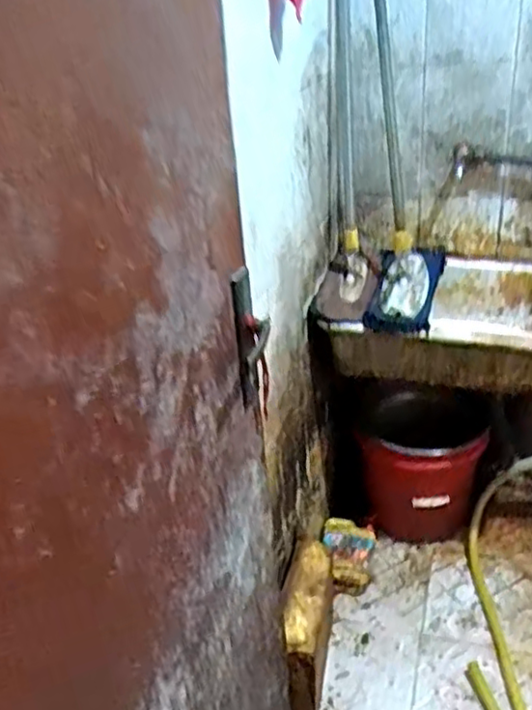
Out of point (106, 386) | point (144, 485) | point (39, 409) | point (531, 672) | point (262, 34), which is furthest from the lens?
point (531, 672)

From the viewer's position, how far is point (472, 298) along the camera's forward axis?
1.794 meters

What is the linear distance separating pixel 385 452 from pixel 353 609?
40.4cm

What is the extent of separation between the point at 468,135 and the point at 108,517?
4.800 feet

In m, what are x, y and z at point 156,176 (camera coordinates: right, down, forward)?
(-0.103, -0.169, 0.649)

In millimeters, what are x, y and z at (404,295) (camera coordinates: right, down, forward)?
(327, -142, 1596)

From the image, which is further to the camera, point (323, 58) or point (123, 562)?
point (323, 58)

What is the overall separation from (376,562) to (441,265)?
2.686 feet

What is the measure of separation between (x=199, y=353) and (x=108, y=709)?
37.5cm

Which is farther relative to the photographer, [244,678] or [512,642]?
[512,642]

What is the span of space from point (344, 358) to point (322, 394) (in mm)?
154

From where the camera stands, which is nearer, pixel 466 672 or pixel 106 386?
pixel 106 386

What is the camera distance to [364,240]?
1907 millimetres

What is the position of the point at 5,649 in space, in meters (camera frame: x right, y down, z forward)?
(-0.184, 0.208, 0.475)

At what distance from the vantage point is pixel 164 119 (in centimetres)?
69.3

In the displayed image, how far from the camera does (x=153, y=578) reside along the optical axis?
69.7cm

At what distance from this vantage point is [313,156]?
156.5 cm

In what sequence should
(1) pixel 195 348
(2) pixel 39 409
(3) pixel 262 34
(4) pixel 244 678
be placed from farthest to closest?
(3) pixel 262 34, (4) pixel 244 678, (1) pixel 195 348, (2) pixel 39 409

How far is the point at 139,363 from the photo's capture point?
0.631 meters

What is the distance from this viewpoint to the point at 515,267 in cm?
174.4

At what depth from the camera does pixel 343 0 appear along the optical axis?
156.7 cm

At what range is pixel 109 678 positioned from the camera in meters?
0.617

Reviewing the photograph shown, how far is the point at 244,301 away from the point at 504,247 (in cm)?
111.8
